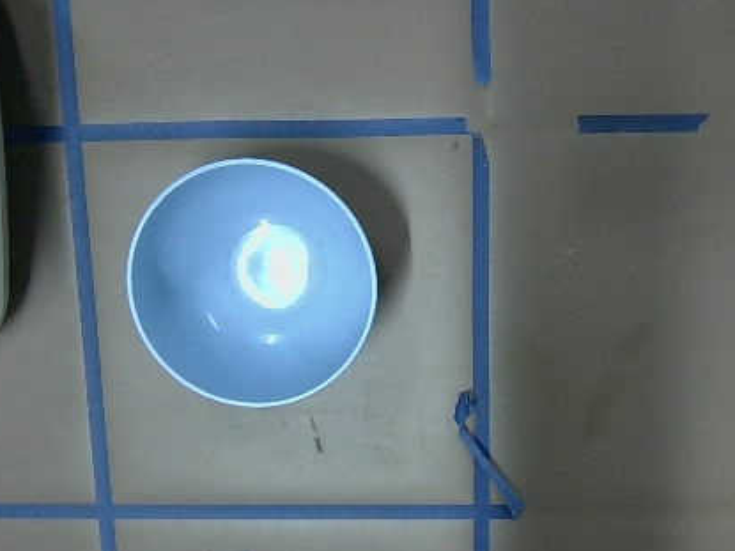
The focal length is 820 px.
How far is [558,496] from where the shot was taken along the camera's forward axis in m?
0.503

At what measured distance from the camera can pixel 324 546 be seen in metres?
0.529

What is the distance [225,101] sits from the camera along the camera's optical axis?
48.4 centimetres

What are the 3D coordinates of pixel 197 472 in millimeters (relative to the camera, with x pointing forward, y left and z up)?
(531, 106, -124)

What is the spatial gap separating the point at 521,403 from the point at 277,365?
0.148 meters

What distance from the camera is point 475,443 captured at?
1.640ft

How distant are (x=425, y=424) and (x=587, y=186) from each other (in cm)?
17.5

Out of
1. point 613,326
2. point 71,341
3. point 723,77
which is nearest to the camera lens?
point 723,77

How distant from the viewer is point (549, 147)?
46.4cm

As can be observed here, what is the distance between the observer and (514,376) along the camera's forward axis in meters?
0.492

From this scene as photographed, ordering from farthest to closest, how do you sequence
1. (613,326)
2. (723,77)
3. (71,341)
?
(71,341), (613,326), (723,77)

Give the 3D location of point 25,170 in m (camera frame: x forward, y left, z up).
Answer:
(0.506, 0.201, 0.062)

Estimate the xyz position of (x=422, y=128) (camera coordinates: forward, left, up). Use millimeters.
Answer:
(472, -32, 85)

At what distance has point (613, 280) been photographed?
18.62 inches

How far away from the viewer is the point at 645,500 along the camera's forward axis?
496mm

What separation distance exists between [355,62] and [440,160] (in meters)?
0.073

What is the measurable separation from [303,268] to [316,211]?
39 millimetres

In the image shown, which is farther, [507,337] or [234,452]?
[234,452]

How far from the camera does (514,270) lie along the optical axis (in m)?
0.480

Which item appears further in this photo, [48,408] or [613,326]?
[48,408]

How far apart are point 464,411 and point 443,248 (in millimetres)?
101

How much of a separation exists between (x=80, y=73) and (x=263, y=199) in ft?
0.427

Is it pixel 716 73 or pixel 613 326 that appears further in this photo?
pixel 613 326
